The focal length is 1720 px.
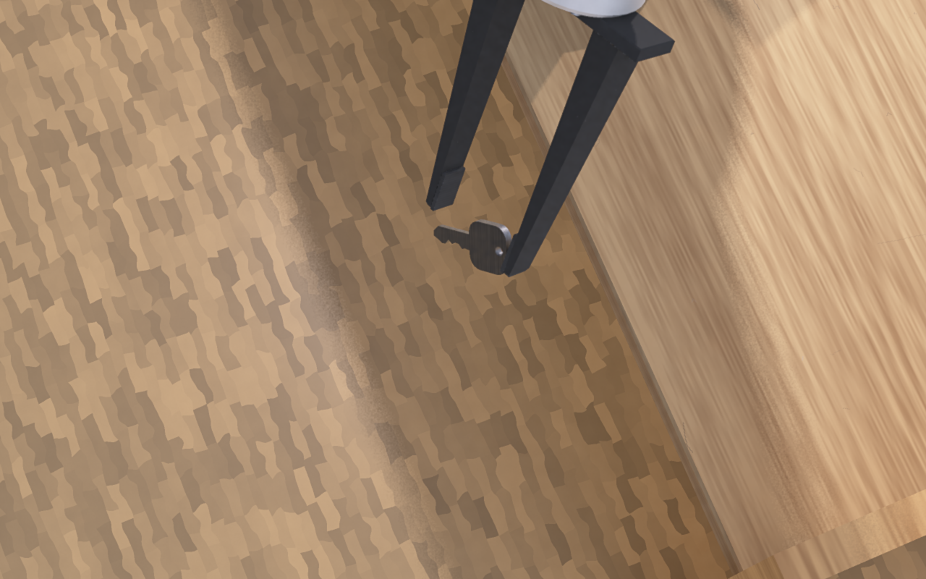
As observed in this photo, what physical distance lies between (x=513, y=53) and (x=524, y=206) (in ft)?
2.334

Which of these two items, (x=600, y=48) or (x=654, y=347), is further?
(x=654, y=347)

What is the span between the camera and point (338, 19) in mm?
1826

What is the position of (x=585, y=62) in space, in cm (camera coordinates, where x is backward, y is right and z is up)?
(-64.3, 4.6, 8.5)

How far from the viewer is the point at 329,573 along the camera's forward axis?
168.8 cm

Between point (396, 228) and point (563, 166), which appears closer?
point (563, 166)

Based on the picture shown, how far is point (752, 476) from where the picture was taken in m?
1.004

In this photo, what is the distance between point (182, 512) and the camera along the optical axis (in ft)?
5.586

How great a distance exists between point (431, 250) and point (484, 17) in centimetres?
109.4

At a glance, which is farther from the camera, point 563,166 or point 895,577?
point 895,577

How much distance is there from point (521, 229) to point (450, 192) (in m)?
0.049

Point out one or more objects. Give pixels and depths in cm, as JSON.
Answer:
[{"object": "key", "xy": [480, 243], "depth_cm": 72.1}]

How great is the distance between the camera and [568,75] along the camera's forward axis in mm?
1064

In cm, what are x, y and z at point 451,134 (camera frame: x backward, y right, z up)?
(-70.7, -0.5, 6.4)

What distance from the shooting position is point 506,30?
2.244 ft

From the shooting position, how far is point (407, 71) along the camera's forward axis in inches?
71.34

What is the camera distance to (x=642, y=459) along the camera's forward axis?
1713 mm

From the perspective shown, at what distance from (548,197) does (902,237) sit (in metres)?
0.427
